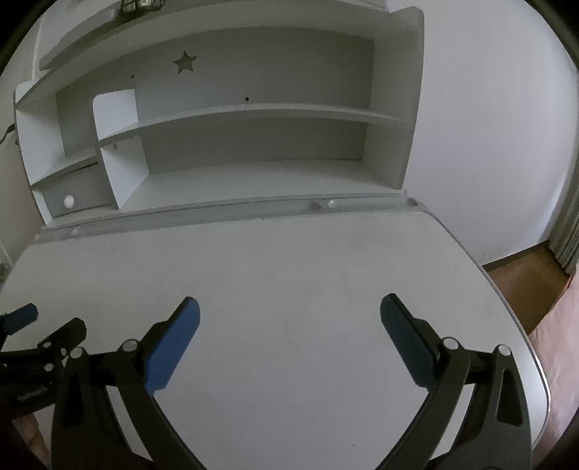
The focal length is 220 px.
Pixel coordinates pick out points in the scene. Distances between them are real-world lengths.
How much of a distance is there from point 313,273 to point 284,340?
7.5 cm

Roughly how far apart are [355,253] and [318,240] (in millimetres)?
44

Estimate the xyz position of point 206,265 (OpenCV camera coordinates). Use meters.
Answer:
(-0.087, 0.027, 0.217)

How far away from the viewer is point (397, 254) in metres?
0.23

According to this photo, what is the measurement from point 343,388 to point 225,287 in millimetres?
133

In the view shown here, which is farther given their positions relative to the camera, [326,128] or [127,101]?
[326,128]

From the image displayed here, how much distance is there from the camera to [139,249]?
8.98 inches

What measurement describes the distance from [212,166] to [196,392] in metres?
0.40

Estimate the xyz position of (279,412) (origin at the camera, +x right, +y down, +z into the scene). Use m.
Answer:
(-0.008, 0.115, 0.115)

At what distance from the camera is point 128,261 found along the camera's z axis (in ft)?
0.70

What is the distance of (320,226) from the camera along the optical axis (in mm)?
271

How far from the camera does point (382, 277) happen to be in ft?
0.69

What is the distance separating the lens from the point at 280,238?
0.25m

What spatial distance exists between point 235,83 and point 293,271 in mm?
349

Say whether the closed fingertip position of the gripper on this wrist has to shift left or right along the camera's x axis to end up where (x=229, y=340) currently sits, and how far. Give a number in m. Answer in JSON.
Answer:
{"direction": "left", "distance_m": 0.050}

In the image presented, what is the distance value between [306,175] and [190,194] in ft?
0.66

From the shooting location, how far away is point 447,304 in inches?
7.01

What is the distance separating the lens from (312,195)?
33.0cm

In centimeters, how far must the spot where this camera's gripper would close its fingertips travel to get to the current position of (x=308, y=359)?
5.7

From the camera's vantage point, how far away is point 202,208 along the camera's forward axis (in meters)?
0.30

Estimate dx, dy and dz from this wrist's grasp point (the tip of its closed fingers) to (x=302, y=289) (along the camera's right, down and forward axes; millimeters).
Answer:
(9, 9, 69)

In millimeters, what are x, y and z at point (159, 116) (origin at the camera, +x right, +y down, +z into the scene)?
(-254, -236, 325)

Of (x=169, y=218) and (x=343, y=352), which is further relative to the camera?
(x=169, y=218)

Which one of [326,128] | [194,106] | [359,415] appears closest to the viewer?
[359,415]

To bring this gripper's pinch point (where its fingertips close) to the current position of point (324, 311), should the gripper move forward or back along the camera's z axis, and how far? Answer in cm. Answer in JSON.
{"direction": "forward", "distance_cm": 5.2}

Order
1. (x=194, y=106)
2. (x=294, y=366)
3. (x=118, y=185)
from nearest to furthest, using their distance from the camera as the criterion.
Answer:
(x=294, y=366)
(x=118, y=185)
(x=194, y=106)

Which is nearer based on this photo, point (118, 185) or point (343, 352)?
point (343, 352)
